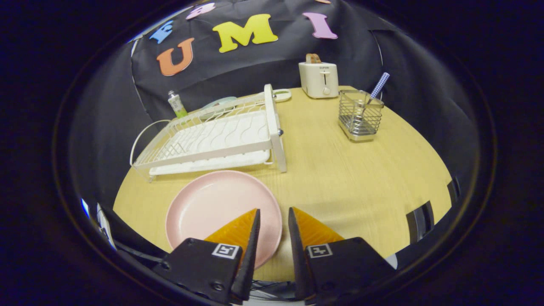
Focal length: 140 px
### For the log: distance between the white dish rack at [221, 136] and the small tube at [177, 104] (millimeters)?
approx. 374 millimeters

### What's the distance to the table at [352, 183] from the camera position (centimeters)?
approx. 20.2 centimeters

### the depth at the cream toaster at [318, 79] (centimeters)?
approx. 40.0 centimeters

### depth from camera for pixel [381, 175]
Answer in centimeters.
approx. 19.8 centimeters

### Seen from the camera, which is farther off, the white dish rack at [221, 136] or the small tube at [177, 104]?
the small tube

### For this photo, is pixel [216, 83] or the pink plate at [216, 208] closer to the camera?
the pink plate at [216, 208]

